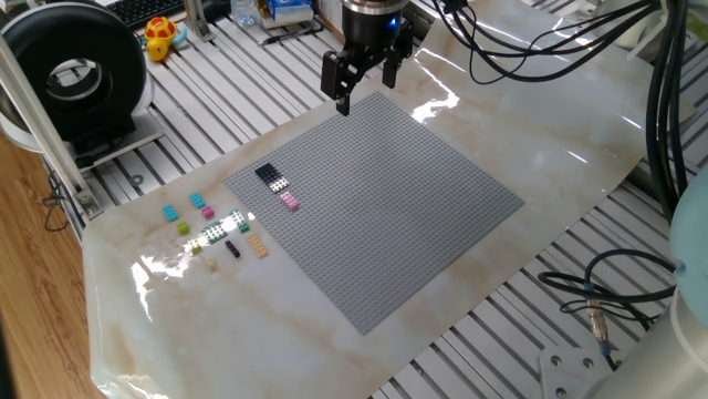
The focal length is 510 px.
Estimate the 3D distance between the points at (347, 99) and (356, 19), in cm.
11.8
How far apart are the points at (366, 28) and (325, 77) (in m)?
0.087
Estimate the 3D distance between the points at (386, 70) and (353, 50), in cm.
11.2
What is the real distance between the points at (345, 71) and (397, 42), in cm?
10.4
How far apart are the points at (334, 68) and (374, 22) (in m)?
0.074
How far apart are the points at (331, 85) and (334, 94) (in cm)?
1.3
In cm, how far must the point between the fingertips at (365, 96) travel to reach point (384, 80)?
4.4
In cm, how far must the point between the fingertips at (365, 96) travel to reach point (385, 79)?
4.4
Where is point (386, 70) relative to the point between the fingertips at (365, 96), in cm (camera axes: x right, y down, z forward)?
3.1, -3.9, 0.2
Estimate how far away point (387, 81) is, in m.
0.759
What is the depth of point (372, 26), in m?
0.614
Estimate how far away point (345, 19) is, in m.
0.628
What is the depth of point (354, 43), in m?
0.641
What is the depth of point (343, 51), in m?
0.646
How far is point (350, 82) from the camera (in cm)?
67.8
